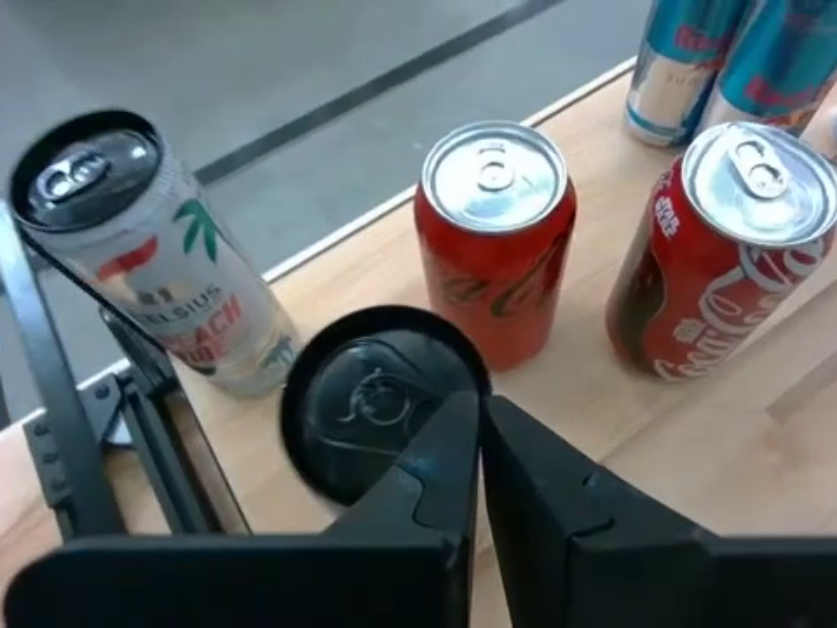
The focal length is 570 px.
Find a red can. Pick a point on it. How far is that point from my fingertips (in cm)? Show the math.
Where the fingertips would meet: pixel (479, 418), depth ≈ 11.0 cm
Red can: pixel (494, 197), depth ≈ 20.6 cm
Ahead = object depth - fingertip depth = 20.6 - 11.0 = 9.6 cm
Right of the fingertips ≈ 1.4 cm
Down from the fingertips ≈ -6.3 cm
Total distance = √(ahead² + right² + down²) = √(9.6² + 1.4² + (-6.3)²) = 11.6 cm
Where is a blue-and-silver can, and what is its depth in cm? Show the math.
Pixel: (799, 35)
Opposite edges: (736, 37), (832, 83)
Apparent size = √((832 - 736)² + (83 - 37)²) = 106 px
Real size ≈ 4.9 cm
Distance = focal length × real size / apparent size = 570 × 4.9 / 106 = 26.3 cm
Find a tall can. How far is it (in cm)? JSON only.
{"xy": [105, 199], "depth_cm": 18.3}
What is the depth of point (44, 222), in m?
0.180
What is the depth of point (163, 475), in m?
0.324
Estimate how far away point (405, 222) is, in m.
0.361
